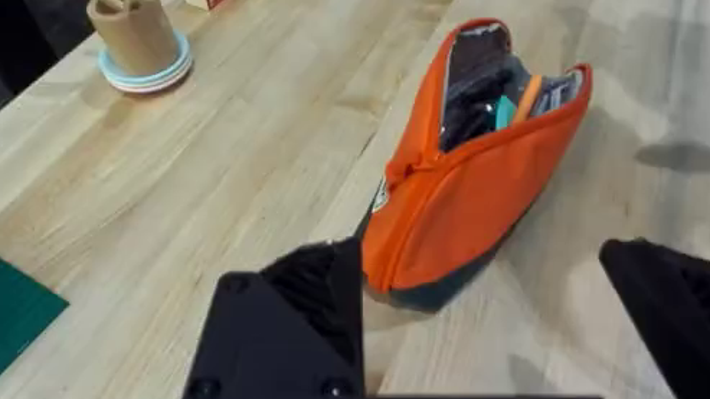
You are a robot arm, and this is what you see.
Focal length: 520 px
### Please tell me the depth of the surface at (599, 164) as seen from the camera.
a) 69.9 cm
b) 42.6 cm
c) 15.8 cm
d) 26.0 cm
b) 42.6 cm

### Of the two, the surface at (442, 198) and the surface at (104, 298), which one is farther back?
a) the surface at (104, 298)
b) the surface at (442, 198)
a) the surface at (104, 298)

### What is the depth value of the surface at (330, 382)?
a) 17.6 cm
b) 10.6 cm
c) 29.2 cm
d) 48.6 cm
b) 10.6 cm

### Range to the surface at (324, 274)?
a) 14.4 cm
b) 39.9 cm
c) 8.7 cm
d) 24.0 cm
a) 14.4 cm

